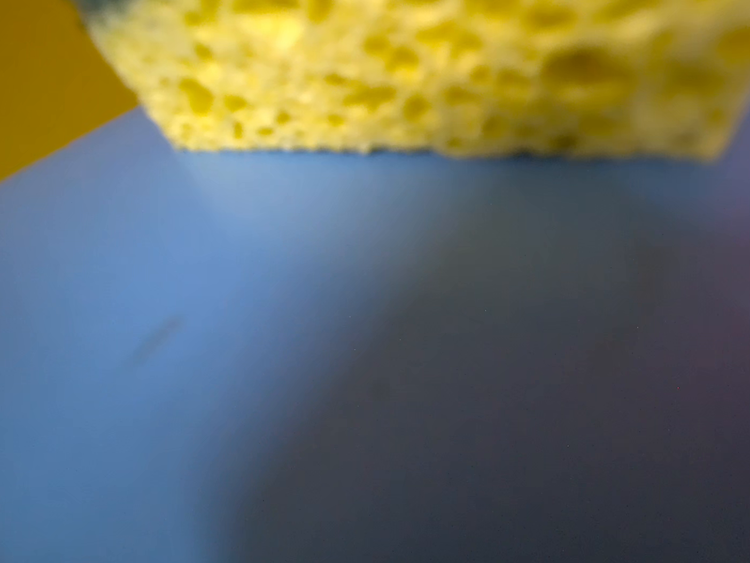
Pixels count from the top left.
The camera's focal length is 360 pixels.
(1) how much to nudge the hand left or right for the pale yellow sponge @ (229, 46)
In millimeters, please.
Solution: left: 34
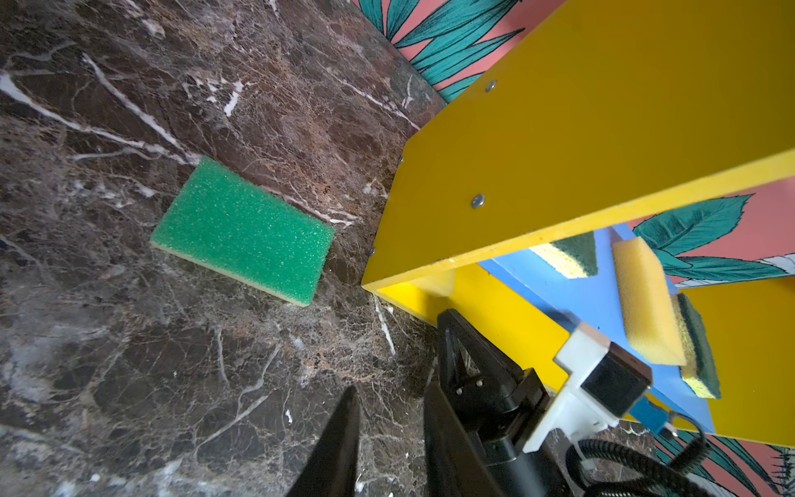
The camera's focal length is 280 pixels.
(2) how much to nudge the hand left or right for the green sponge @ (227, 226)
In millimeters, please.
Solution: left: 116
